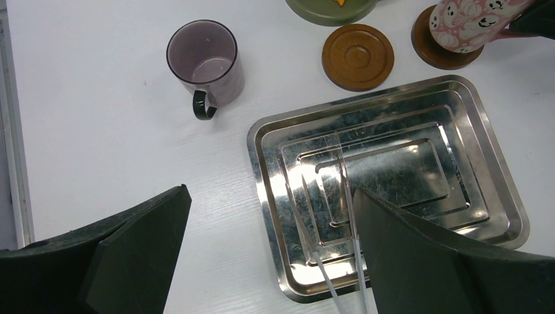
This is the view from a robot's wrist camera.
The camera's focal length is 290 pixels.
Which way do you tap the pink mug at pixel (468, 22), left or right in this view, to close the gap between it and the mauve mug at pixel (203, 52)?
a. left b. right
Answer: a
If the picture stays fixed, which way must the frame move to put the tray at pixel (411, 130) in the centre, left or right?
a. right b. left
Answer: a
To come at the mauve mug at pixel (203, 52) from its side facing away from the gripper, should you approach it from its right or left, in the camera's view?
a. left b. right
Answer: a
